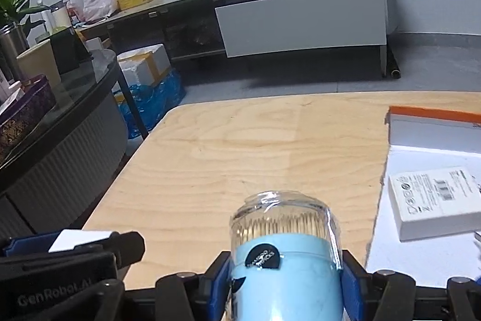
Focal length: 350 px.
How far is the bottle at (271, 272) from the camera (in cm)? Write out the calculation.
Real span ≈ 3.9 cm
Opposite edges: (231, 272), (341, 272)
Span in the image = 341 - 231 = 110 px
Distance = focal length × real span / span in the image = 350 × 3.9 / 110 = 12.4 cm
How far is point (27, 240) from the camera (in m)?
0.17
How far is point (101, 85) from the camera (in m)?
0.56
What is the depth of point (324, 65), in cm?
146.1
